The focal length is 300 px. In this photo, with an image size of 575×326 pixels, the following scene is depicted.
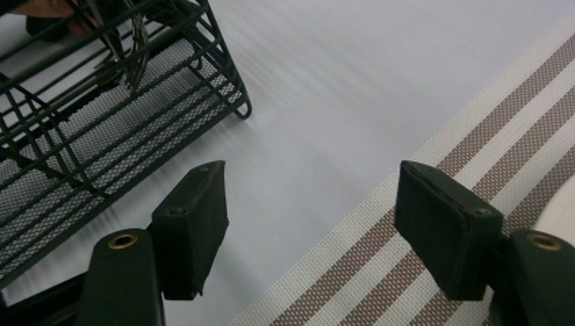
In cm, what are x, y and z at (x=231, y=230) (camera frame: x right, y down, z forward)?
(-3.3, 4.0, 17.7)

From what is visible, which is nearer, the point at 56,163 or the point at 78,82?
the point at 56,163

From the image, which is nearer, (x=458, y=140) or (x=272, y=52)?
(x=458, y=140)

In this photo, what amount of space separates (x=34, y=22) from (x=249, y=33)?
0.597 ft

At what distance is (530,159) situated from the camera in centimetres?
17.4

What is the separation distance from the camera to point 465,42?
213 millimetres

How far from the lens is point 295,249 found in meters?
0.168

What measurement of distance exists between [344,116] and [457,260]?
13.9 centimetres

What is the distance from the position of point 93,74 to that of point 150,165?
124mm

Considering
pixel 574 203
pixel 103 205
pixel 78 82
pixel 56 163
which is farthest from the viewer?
pixel 78 82

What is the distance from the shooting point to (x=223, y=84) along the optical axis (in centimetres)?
18.8

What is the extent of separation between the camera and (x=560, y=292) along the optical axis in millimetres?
52

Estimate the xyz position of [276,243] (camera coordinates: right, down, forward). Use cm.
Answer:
(-0.6, 4.7, 17.1)

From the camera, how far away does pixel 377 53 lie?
0.714 ft

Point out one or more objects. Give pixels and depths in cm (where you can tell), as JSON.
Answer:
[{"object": "rack", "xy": [102, 122]}, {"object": "striped mat", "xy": [379, 258], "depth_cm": 16.1}]

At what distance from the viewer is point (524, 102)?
189 mm

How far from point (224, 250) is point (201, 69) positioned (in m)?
0.139

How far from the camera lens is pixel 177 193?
0.261 feet
